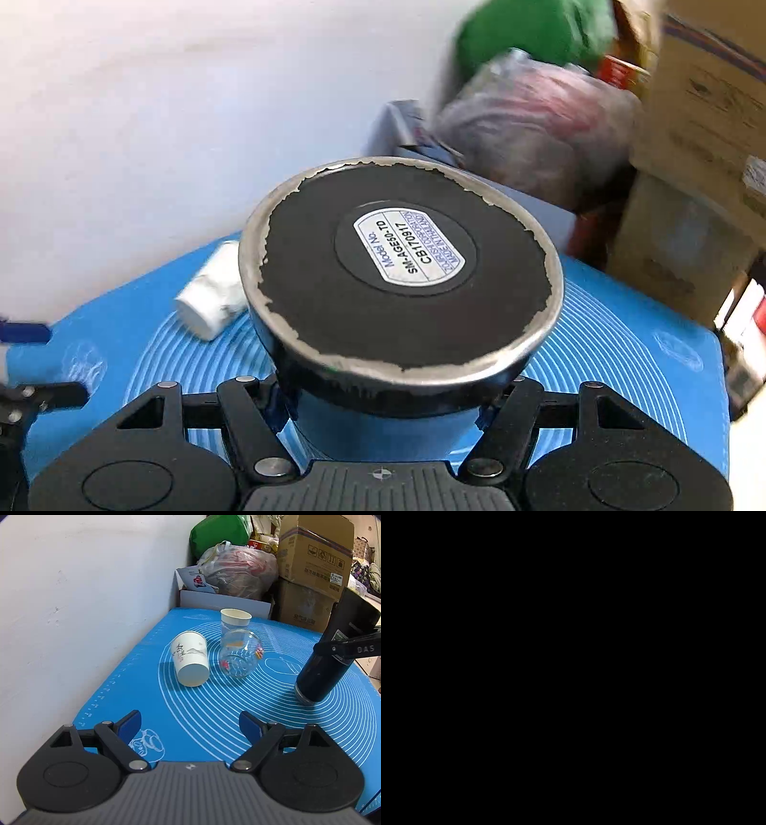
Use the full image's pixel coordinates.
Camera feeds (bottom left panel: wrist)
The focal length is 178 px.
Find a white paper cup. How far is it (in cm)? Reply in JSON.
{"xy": [190, 663], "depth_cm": 26.8}
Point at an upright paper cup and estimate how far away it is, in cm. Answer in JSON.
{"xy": [234, 622], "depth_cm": 35.9}
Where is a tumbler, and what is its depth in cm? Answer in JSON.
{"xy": [323, 667], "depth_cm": 21.7}
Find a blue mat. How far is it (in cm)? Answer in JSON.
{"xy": [190, 718], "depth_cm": 24.3}
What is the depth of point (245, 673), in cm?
30.4
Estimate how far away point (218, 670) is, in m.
0.34
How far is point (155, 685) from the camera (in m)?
0.29
